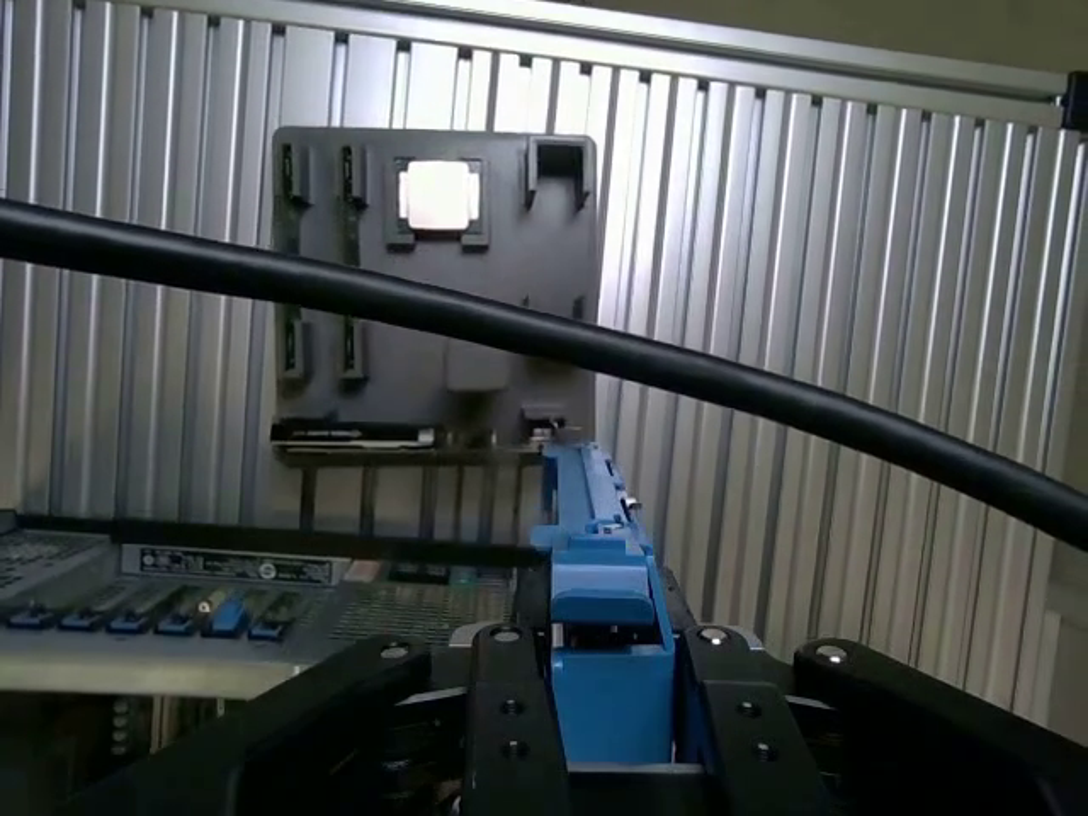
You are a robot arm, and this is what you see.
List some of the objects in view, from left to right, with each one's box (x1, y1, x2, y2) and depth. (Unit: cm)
- gray motherboard fixture: [0, 527, 513, 700]; 30.2 cm
- gray motherboard fixture: [272, 128, 600, 454]; 43.2 cm

